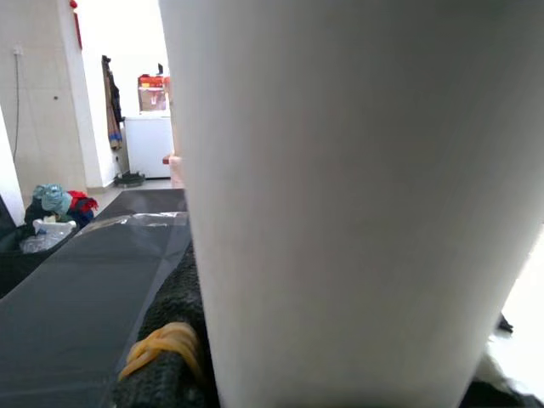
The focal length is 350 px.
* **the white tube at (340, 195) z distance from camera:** 4.4 centimetres.
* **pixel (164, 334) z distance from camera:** 6.2 centimetres.
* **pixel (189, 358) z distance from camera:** 6.1 centimetres.
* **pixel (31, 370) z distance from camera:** 25.7 centimetres.
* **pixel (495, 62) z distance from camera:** 3.8 centimetres.
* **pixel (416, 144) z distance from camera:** 4.1 centimetres.
